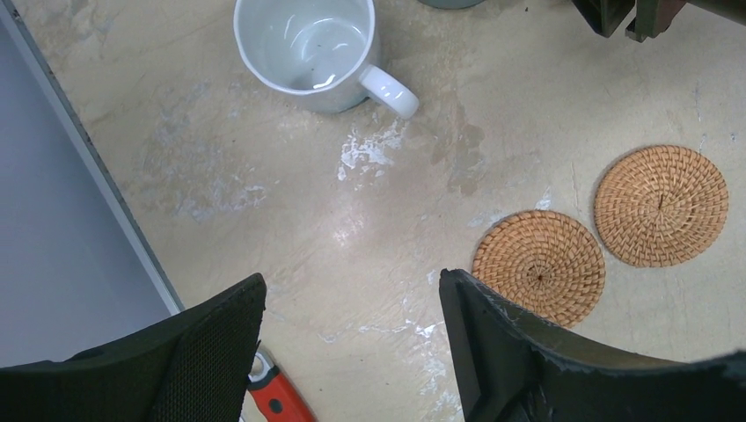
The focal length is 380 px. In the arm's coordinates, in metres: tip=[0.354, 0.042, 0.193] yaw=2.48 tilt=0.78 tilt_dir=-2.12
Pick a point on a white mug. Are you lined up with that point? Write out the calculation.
White mug: at (309, 46)
Where the gripper would land, going straight down: (391, 232)
Offset right in the image ≈ -0.067 m
Offset up in the image ≈ 0.154 m
Image right, in the arm's axes = (cos(yaw), sin(yaw)) = (cos(2.48), sin(2.48)) = (-0.789, 0.614)
Image up, in the arm's axes = (-sin(yaw), cos(yaw)) = (-0.614, -0.789)
Move = offset right × image right + offset up × image up = -0.067 × (-0.789, 0.614) + 0.154 × (-0.614, -0.789) = (-0.042, -0.163) m
Goal = tip + move = (0.354, 0.042) + (-0.042, -0.163) = (0.312, -0.121) m
Length of the move = √((-0.042)² + (-0.163)²) = 0.168 m
Lined up (within 0.02 m)? 0.168 ≥ 0.02, so no
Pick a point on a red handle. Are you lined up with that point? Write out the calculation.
Red handle: at (281, 404)
Where the gripper would land, going straight down: (391, 232)
Offset right in the image ≈ -0.096 m
Offset up in the image ≈ -0.153 m
Image right, in the arm's axes = (cos(yaw), sin(yaw)) = (cos(2.48), sin(2.48)) = (-0.789, 0.614)
Image up, in the arm's axes = (-sin(yaw), cos(yaw)) = (-0.614, -0.789)
Move = offset right × image right + offset up × image up = -0.096 × (-0.789, 0.614) + (-0.153) × (-0.614, -0.789) = (0.170, 0.062) m
Goal = tip + move = (0.354, 0.042) + (0.170, 0.062) = (0.524, 0.104) m
Length of the move = √(0.170² + 0.062²) = 0.181 m
Lined up (within 0.02 m)? 0.181 ≥ 0.02, so no
